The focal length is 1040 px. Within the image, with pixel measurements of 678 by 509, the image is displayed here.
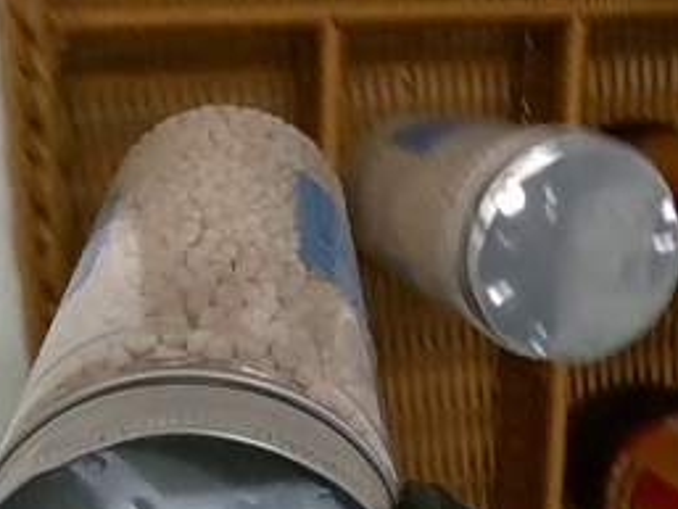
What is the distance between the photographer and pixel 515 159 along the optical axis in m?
0.268

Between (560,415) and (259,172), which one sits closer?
(259,172)

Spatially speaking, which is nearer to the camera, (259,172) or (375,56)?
(259,172)

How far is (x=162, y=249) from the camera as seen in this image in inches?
7.09

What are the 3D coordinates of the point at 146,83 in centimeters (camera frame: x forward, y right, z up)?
(38.5, -7.1, 6.2)

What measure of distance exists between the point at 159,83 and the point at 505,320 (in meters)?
0.177

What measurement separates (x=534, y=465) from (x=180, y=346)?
0.966 ft

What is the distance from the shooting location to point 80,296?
0.572 ft

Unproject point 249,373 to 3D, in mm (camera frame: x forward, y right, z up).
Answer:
(137, -12, -16)

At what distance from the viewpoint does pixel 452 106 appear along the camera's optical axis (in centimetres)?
41.5

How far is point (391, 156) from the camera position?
0.351 meters

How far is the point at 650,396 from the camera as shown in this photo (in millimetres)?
436

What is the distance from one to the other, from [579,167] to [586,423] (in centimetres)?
19.5

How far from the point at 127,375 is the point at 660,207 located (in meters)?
0.179

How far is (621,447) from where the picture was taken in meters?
0.409

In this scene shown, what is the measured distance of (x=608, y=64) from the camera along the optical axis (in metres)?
0.427

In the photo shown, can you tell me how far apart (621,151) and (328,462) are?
166 millimetres

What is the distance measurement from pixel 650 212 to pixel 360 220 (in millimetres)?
124

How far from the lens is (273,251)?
0.183 m

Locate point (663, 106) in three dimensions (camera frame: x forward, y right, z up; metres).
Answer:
(0.435, 0.127, 0.057)
